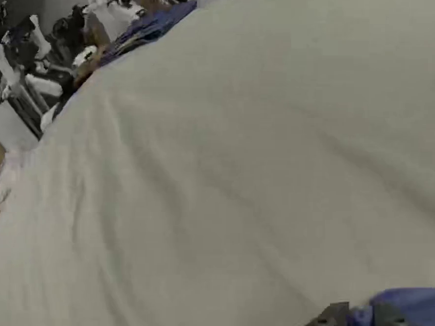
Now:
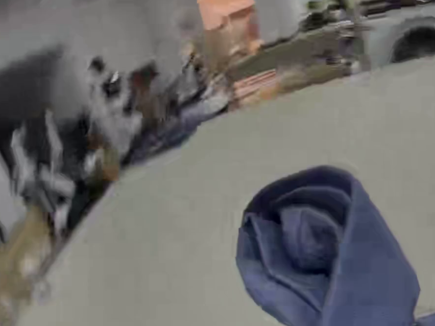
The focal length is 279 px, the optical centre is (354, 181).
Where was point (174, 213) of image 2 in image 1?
[121, 161]
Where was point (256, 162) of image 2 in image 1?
[261, 73]
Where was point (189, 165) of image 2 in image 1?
[162, 69]
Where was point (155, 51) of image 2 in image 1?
out of view
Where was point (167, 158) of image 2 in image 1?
[141, 58]
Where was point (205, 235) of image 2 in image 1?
[156, 230]
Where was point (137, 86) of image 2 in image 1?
out of view
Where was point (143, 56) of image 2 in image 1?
out of view
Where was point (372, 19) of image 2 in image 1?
out of view
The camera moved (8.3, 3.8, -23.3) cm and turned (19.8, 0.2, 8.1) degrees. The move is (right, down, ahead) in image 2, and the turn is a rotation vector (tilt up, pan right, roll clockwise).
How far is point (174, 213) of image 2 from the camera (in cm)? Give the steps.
Same point in image 1: (121, 161)
Lens distortion: too large to triangulate
Depth: about 47.2 cm
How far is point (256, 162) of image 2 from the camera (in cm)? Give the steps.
Same point in image 1: (261, 73)
Lens distortion: too large to triangulate
Depth: about 55.7 cm
